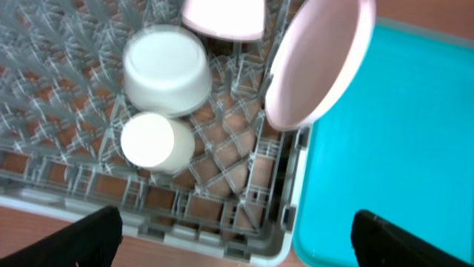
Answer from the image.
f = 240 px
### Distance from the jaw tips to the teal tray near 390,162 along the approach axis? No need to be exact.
26 centimetres

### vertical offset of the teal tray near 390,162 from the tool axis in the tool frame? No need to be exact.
14 centimetres down

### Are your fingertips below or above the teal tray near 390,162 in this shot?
below

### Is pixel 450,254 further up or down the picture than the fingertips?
down

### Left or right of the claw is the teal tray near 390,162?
right

